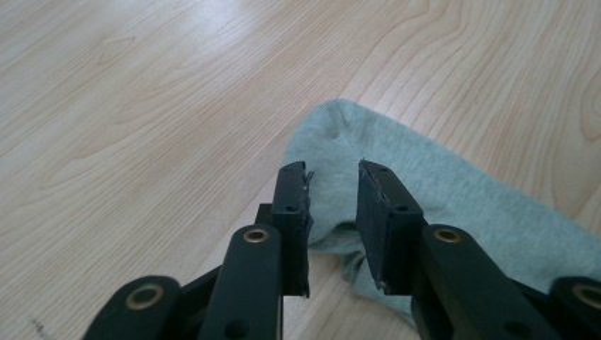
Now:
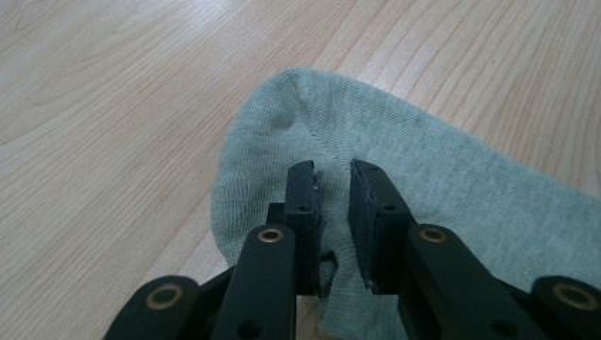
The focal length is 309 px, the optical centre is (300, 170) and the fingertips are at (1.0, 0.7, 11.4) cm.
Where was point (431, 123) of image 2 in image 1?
[438, 147]
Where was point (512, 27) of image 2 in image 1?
[491, 77]
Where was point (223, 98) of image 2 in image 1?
[266, 123]
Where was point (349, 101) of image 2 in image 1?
[377, 128]
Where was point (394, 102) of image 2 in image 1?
[410, 131]
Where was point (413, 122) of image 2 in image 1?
[424, 145]
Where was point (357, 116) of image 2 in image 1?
[383, 139]
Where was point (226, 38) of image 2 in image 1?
[268, 76]
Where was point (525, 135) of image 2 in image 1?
[500, 160]
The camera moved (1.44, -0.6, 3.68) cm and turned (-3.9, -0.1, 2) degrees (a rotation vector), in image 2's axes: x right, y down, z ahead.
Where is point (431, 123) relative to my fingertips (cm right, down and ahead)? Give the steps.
In image 1: (438, 147)
Lens distortion: small
With the camera's turn undone = (438, 147) rotated by (3.9, 0.1, -2) degrees = (438, 121)
Shift in x = 438 - 431 = 7 px, too small to triangulate
Depth by eye: about 11.2 cm
Right of the camera = (x - centre x) * depth / focal length = (431 - 300) * 11.2 / 309 = 4.7 cm
Down from the camera = (y - centre y) * depth / focal length = (123 - 170) * 11.2 / 309 = -1.7 cm
From the fingertips = (right, down, depth) - fingertips = (4.7, -1.7, 11.2) - (1.0, 0.7, 11.4) = (3.7, -2.4, -0.2) cm
Is that point where the fingertips would close? no
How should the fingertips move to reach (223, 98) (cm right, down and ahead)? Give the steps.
In image 1: (266, 123)
Lens distortion: small
With the camera's turn undone = (266, 123) rotated by (3.9, 0.1, -2) degrees = (264, 102)
Shift in x = 264 - 223 = 41 px
Pixels from centre = 264 - 300 = -36 px
Depth = (focal length * move right - pixels from centre * move ahead) / shift = (309 * 1.44 - (-36) * 3.68) / 41 = (444.96 - (-132.48)) / 41 = 577.44 / 41 = 14.1 cm
Right of the camera = (x - centre x) * depth / focal length = (223 - 300) * 14.1 / 309 = -3.5 cm
Down from the camera = (y - centre y) * depth / focal length = (98 - 170) * 14.1 / 309 = -3.3 cm
From the fingertips = (right, down, depth) - fingertips = (-3.5, -3.3, 14.1) - (1.0, 0.7, 11.4) = (-4.5, -4.0, 2.7) cm
Is that point where the fingertips would close? no
